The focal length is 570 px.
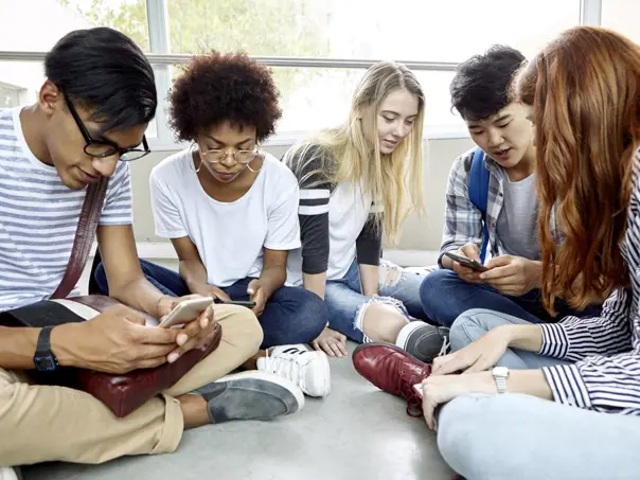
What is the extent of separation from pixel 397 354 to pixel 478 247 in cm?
56

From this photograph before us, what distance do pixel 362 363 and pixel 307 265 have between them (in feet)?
1.60

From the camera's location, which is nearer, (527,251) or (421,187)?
(527,251)

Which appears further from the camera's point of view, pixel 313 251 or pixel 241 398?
pixel 313 251

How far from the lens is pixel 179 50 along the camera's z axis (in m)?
3.02

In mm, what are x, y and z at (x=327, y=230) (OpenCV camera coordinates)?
(25, -30, 1769)

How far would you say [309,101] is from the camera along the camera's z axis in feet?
9.97

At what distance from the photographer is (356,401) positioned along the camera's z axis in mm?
1374

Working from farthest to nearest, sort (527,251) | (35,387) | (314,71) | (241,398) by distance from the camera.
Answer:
(314,71) → (527,251) → (241,398) → (35,387)

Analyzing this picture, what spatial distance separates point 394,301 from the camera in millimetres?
1869

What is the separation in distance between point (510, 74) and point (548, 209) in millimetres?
613

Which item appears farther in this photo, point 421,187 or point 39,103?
point 421,187

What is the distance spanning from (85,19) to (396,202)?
6.95ft

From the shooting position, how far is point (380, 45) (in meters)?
3.08

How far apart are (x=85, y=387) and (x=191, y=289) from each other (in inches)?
23.7

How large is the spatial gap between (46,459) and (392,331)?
3.26 feet

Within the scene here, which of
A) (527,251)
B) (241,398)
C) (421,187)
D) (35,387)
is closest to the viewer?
(35,387)

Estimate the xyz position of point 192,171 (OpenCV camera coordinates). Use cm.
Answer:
(-37, -20, 162)

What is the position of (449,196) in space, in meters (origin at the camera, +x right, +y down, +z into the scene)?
(0.40, -0.13, 1.75)

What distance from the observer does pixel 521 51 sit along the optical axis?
155 centimetres

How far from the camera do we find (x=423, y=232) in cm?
301

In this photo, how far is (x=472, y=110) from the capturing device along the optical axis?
1483 millimetres

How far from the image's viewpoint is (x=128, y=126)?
1.05m
